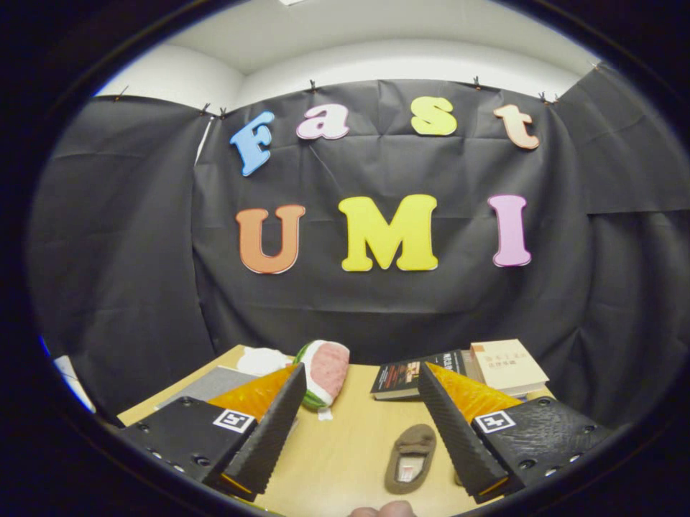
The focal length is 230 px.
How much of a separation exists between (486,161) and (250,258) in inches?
42.43

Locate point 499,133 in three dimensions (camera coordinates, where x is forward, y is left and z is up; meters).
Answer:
(0.658, -0.615, 0.610)

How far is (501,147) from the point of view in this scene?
2.182 ft

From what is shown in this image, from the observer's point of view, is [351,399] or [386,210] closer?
[351,399]

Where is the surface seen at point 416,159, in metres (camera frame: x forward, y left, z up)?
(0.758, -0.255, 0.429)

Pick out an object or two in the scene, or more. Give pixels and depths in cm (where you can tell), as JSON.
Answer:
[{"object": "dark book", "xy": [402, 378], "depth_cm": 54.9}, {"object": "small brown slipper-like shoe", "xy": [411, 457]}, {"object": "cream-covered book", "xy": [508, 366], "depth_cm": 41.7}, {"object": "wooden table", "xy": [344, 459]}, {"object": "grey mat", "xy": [216, 384]}, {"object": "plush watermelon slice", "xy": [325, 372], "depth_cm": 54.6}]

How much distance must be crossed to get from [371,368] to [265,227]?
0.753 meters

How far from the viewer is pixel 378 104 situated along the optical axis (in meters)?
0.770

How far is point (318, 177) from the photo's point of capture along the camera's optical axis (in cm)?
86.6

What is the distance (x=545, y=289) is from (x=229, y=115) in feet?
6.370

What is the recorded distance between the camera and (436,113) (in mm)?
709

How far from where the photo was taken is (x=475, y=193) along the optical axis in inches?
28.54

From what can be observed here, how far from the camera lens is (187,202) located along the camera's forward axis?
97.9 centimetres

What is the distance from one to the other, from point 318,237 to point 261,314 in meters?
0.465

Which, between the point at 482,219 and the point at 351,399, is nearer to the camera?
the point at 351,399

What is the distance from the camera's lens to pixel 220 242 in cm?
99.2

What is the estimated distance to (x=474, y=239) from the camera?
2.426 ft
